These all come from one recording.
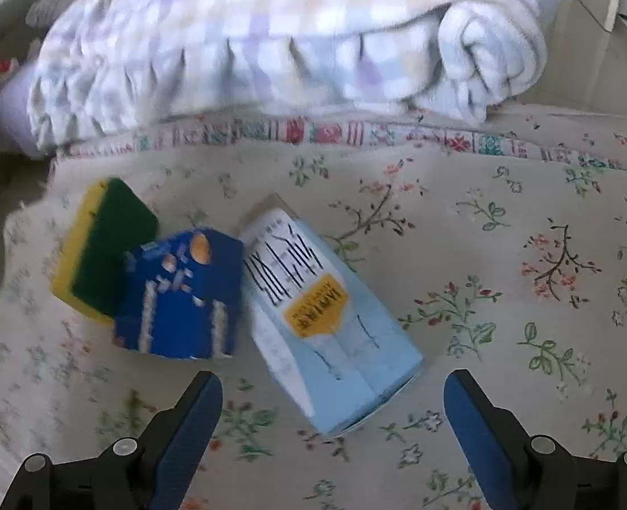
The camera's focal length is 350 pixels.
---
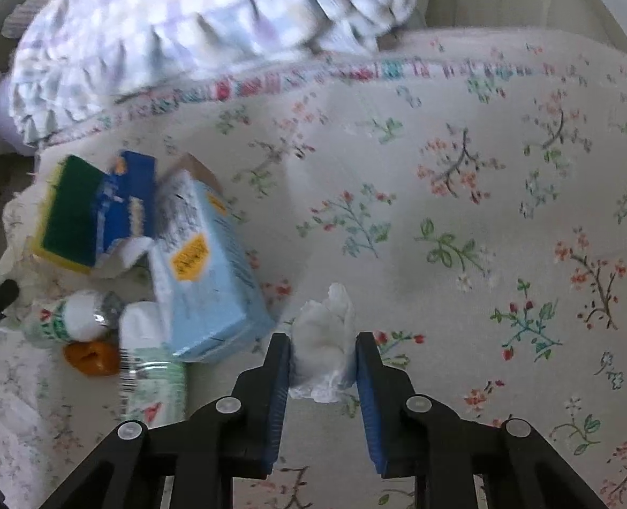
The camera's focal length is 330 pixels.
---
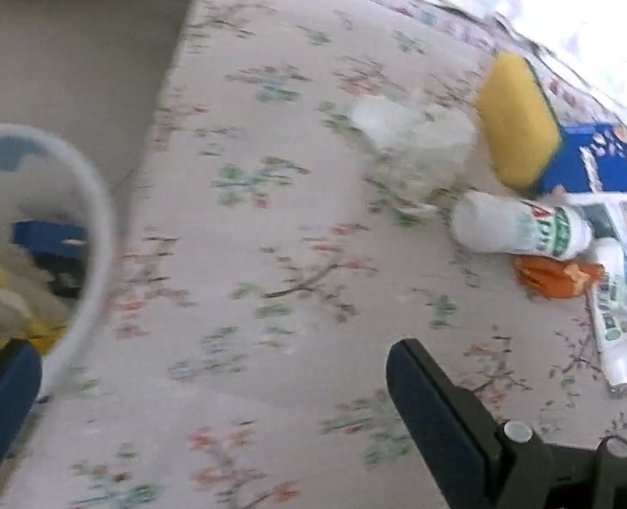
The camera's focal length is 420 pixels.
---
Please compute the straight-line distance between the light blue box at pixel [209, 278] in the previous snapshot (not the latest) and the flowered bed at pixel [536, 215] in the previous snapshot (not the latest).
around 183 millimetres
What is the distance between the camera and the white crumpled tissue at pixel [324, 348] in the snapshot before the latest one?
around 117 millimetres
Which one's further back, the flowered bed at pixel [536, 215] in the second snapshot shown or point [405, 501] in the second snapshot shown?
the flowered bed at pixel [536, 215] in the second snapshot shown
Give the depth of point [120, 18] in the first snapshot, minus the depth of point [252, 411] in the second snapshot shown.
213 millimetres
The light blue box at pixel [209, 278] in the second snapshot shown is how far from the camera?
around 157 millimetres
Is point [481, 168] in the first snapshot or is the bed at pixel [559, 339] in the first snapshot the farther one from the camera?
point [481, 168] in the first snapshot
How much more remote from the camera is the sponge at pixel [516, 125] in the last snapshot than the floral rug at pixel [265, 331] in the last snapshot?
around 64 millimetres
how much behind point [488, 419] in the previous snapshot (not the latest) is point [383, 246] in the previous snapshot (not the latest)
around 47 millimetres
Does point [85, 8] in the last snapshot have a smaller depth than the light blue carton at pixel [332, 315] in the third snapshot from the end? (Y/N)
N
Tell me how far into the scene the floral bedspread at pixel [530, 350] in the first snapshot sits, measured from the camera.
around 149 millimetres
